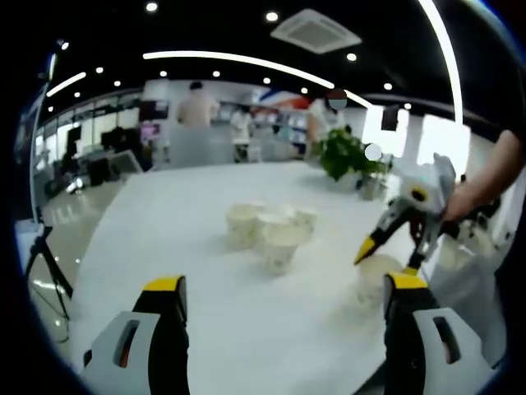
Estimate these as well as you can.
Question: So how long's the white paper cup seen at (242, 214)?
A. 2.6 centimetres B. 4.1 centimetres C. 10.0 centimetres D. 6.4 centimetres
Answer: C.

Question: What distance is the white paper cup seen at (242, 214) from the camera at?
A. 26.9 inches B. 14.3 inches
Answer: B.

